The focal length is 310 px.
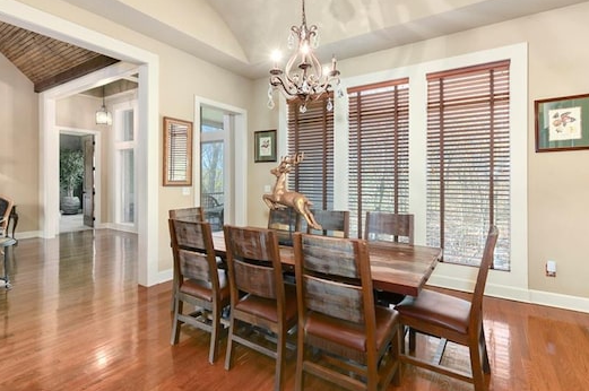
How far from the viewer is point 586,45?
3.05 metres

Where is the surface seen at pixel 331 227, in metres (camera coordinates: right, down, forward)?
(0.37, 0.32, 3.12)

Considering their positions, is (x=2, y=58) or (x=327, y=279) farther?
(x=2, y=58)

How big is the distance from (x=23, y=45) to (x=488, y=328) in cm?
818

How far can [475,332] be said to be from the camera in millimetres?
1702

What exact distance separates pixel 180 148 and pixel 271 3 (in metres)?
2.11

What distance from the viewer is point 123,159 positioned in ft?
26.3

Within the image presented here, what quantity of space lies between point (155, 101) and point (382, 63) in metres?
2.88

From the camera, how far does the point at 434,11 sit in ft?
10.6

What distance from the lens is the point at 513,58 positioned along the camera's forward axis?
334 centimetres

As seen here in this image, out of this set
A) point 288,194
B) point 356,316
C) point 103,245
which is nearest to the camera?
point 356,316

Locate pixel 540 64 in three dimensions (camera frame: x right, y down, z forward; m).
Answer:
(2.47, -1.31, 3.24)

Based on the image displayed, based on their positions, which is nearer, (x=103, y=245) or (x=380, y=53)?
(x=380, y=53)

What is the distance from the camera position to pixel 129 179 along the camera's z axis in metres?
8.06

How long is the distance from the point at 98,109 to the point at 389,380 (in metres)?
8.79

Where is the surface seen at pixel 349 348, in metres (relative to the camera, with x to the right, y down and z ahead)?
(0.28, 0.78, 1.60)

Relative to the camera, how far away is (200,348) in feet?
7.67

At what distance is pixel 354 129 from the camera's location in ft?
14.0

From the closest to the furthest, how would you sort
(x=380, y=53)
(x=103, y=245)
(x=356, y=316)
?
(x=356, y=316), (x=380, y=53), (x=103, y=245)

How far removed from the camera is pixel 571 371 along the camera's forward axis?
6.87 feet

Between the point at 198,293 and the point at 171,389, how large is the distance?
0.62 meters

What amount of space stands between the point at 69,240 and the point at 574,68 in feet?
27.6

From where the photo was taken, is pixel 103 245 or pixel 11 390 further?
pixel 103 245
